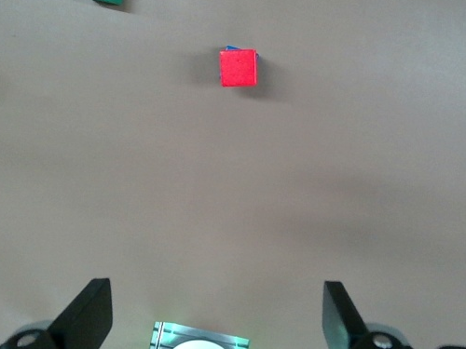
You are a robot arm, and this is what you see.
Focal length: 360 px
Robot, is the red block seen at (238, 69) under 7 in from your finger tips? Nope.
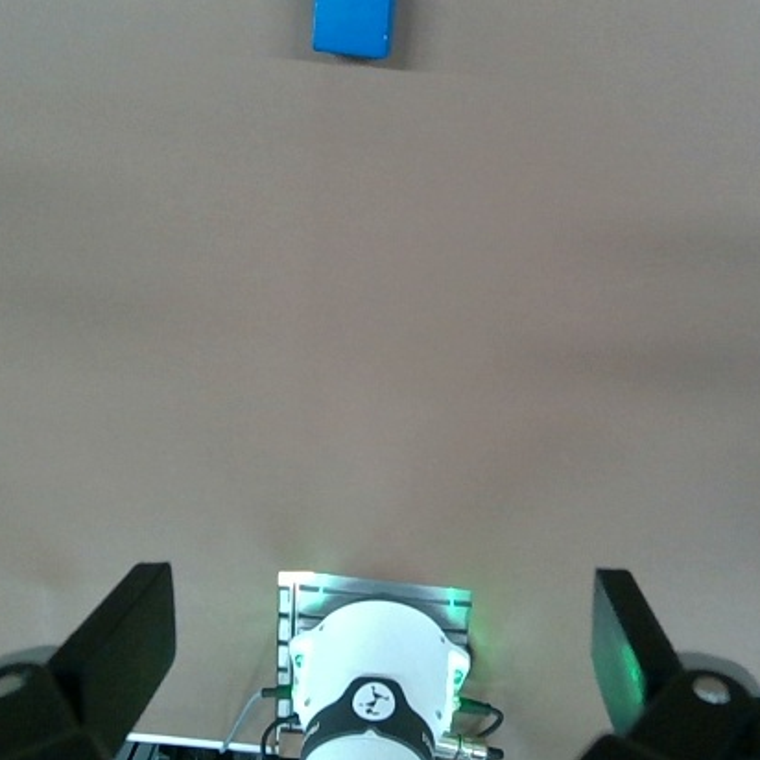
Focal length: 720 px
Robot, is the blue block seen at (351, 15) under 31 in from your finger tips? Yep.
